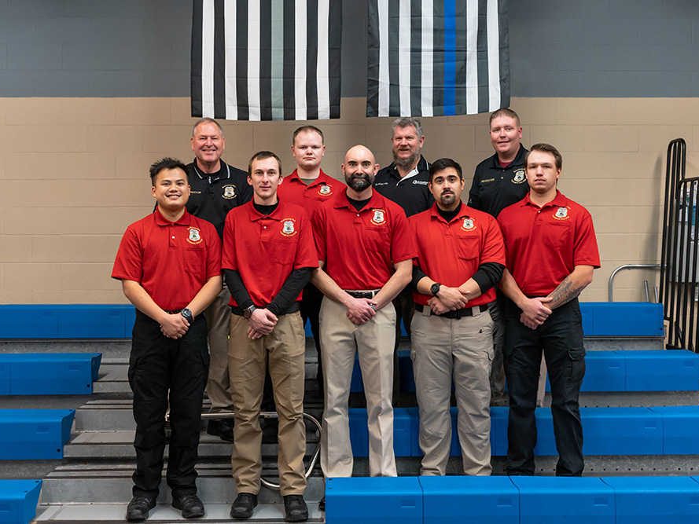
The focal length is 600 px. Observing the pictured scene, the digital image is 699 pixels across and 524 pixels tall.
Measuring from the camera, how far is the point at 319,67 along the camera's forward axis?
397cm

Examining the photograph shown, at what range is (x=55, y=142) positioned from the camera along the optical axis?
190 inches

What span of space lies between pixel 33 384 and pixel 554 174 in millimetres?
3379

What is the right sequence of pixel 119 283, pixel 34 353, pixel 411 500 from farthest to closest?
1. pixel 119 283
2. pixel 34 353
3. pixel 411 500

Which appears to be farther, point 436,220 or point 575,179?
point 575,179

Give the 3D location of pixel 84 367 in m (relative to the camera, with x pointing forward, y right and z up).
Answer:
(3.82, -1.67, -0.67)

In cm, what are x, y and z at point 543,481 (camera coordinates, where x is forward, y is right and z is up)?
(281, 91, -103)

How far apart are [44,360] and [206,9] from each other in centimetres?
249

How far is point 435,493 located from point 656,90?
3900mm

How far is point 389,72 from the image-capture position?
12.9 feet

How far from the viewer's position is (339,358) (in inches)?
120

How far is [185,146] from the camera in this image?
4834 millimetres

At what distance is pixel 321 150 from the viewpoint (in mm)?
3424

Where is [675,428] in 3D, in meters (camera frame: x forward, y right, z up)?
(3.40, 1.86, -0.95)

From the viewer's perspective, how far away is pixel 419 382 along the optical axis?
3.13 m

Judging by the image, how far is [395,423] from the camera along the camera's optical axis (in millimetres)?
3308

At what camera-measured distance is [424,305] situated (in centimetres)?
312

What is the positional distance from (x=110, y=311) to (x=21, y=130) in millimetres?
1734

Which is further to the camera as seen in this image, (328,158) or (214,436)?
(328,158)

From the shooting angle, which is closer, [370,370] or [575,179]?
[370,370]

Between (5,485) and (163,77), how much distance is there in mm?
3197

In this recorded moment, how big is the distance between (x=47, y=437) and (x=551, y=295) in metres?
2.85

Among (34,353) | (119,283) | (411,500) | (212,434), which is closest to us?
(411,500)
